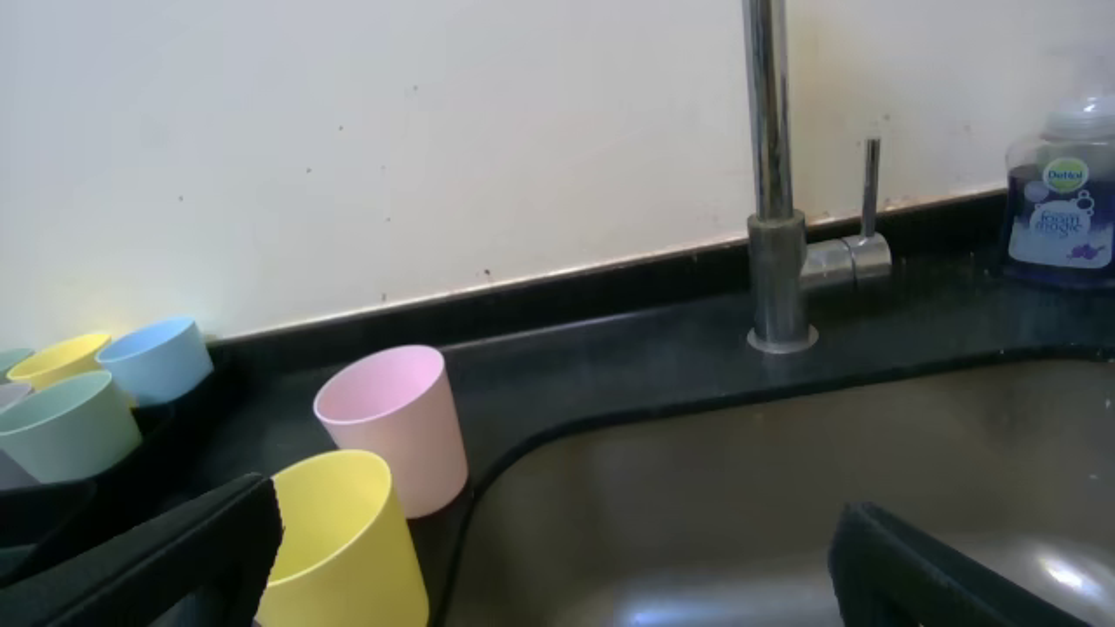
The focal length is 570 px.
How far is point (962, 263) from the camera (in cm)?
45.5
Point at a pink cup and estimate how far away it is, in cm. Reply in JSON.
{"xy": [412, 420], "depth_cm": 30.6}
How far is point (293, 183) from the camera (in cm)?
47.7
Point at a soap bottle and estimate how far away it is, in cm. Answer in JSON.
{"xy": [1058, 225], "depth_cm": 39.0}
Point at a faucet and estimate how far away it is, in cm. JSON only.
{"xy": [795, 267], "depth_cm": 37.5}
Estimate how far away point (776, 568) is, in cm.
38.6
